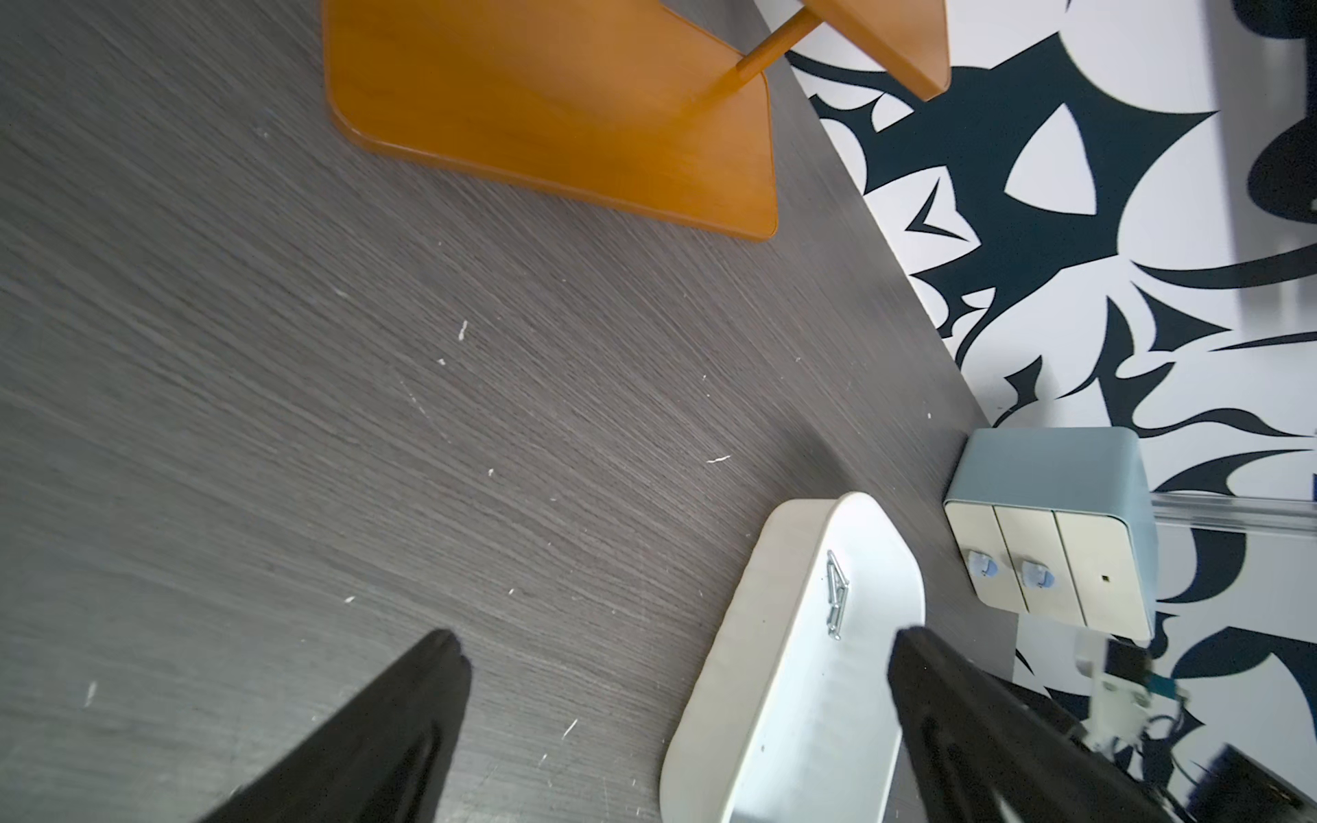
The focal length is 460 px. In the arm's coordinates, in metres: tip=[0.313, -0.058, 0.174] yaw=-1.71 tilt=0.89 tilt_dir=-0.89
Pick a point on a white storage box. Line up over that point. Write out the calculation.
White storage box: pixel (789, 732)
Going straight down, the gripper lands at: (448, 553)
Error right in the image ~ 0.255 m
Error up in the image ~ -0.156 m
Image right, in the arm's axes = (cos(yaw), sin(yaw)) = (cos(-1.71), sin(-1.71)) = (-0.139, -0.990)
Image up, in the arm's axes = (-sin(yaw), cos(yaw)) = (0.990, -0.139)
Move = error right * image right + error up * image up = 0.255 * (-0.139, -0.990) + (-0.156) * (0.990, -0.139) = (-0.190, -0.231) m
Target = tip + move = (0.313, -0.058) + (-0.190, -0.231) = (0.123, -0.289) m
Length of the move = sqrt((-0.190)**2 + (-0.231)**2) = 0.299 m
Lined up to begin with (within 0.02 m)? 0.299 >= 0.02, so no
